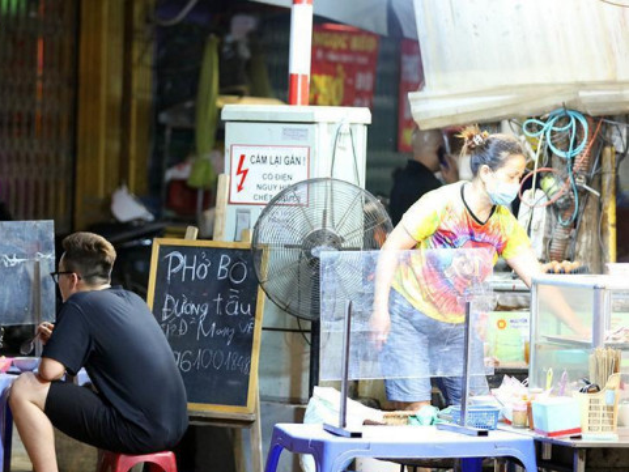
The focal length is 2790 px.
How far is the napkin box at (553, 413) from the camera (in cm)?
1128.8
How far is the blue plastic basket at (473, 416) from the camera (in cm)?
1146.7
